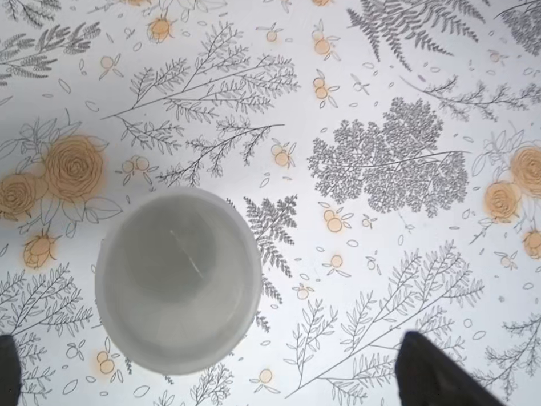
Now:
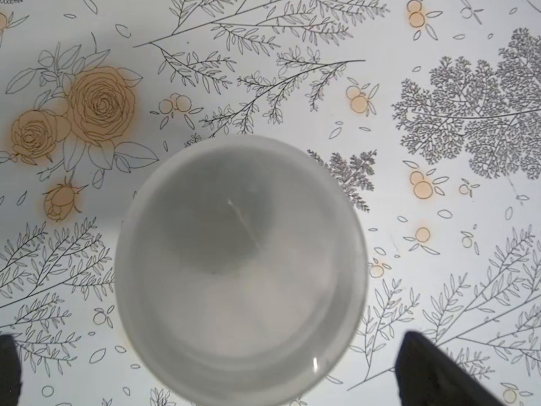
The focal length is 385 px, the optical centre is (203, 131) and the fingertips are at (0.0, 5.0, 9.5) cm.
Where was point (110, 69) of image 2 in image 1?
[81, 138]
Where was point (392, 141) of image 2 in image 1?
[308, 187]
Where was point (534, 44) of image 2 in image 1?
[408, 109]
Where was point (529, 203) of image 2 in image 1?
[415, 230]
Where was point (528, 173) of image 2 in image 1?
[412, 208]
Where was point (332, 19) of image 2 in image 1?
[258, 93]
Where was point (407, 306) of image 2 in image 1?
[328, 321]
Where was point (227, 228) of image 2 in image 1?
[178, 264]
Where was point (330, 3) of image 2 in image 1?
[255, 82]
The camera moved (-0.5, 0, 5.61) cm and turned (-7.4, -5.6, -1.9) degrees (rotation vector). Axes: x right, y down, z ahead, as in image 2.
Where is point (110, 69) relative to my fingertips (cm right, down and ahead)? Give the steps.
In image 1: (81, 138)
Lens distortion: small, but non-square pixels can throw off triangulation
Depth ~ 22.8 cm
Right of the camera ~ -5.5 cm
Down from the camera ~ -3.4 cm
From the fingertips = (right, down, depth) - fingertips = (-5.5, -3.4, 22.8) - (0.0, 5.0, 9.5) = (-5.5, -8.4, 13.3) cm
Is that point where the fingertips would close? no
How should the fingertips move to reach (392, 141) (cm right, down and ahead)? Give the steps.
In image 1: (308, 187)
Lens distortion: small
Corrected for the turn = (308, 187) rotated by (7.4, 5.6, 1.9) degrees = (347, 142)
Parallax in x = 347 - 392 = -45 px
Pixels from centre = 347 - 203 = 144 px
Depth = (focal length * move right - pixels from centre * move ahead) / parallax = (385 * (-0.5) - 144 * 5.61) / (-45) = (-192.5 - 807.84) / (-45) = -1000.34 / (-45) = 22.2 cm
Right of the camera = (x - centre x) * depth / focal length = (392 - 203) * 22.2 / 385 = 10.9 cm
Down from the camera = (y - centre y) * depth / focal length = (141 - 131) * 22.2 / 385 = 0.6 cm
From the fingertips = (right, down, depth) - fingertips = (10.9, 0.6, 22.2) - (0.0, 5.0, 9.5) = (10.9, -4.4, 12.7) cm
Is that point where the fingertips would close? no
